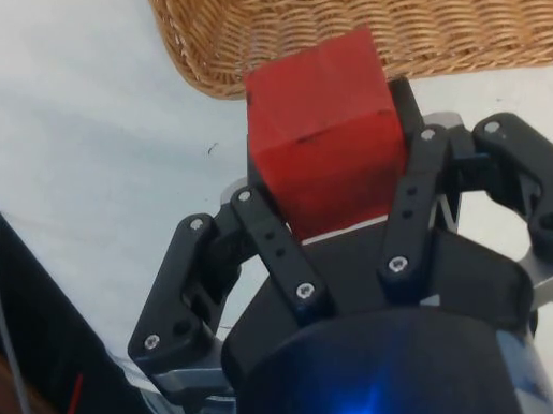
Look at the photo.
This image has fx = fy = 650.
Question: For this image, determine the depth of the surface at (55, 367). Use metres.
Answer: 1.088 metres.

Question: For this image, determine the depth of the surface at (33, 77). Use metres.
Answer: 0.508 metres.

Question: For this image, determine the depth of the surface at (542, 100). Use metres.
Answer: 0.490 metres.

Question: For this image, determine the depth of the surface at (247, 279). Use metres.
Answer: 0.686 metres.

Question: For this image, determine the depth of the surface at (493, 12). Use metres.
Answer: 0.410 metres.

Question: For this image, determine the depth of the surface at (417, 0). Use metres.
Answer: 0.422 metres.

Question: Say the depth of the surface at (410, 24). Use metres.
Answer: 0.417 metres.

